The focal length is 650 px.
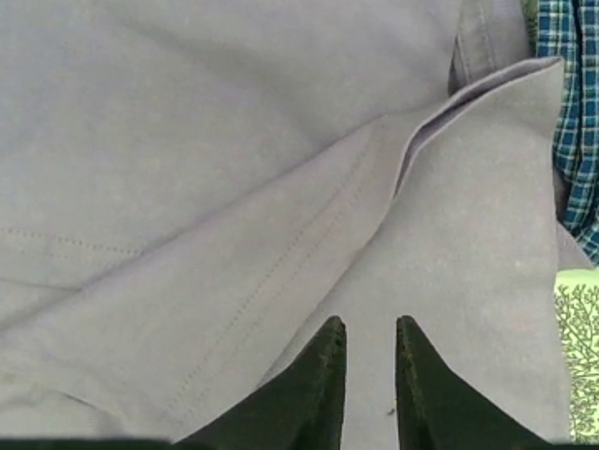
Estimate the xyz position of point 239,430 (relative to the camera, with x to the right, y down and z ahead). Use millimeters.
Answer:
(-7, 26, 83)

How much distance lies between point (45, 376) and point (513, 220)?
180 millimetres

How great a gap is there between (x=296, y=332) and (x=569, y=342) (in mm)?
108

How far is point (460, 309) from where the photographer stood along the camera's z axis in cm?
24.2

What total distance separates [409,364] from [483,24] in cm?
15.0

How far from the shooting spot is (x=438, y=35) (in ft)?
0.718

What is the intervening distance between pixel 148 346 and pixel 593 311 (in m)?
0.171

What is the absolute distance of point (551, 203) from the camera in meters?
0.224

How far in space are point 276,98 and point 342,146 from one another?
0.091ft

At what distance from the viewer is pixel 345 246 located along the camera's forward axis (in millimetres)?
235

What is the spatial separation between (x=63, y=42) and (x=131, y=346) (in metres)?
0.108

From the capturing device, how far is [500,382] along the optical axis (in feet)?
0.817

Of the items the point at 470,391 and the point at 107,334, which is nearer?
the point at 470,391

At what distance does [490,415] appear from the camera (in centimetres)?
8.5

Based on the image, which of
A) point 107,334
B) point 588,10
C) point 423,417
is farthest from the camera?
point 107,334

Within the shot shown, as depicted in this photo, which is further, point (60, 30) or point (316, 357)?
point (60, 30)

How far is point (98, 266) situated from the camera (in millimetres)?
242

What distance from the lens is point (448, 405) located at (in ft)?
0.295

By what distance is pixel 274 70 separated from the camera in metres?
0.224

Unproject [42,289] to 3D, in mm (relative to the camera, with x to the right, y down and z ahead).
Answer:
(-91, 23, 244)

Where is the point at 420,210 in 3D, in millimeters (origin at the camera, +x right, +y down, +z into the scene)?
(43, -5, 227)

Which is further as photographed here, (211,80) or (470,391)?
(211,80)

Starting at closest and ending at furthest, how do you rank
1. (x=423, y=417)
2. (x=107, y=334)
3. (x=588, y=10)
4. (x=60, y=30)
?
(x=423, y=417) → (x=588, y=10) → (x=60, y=30) → (x=107, y=334)
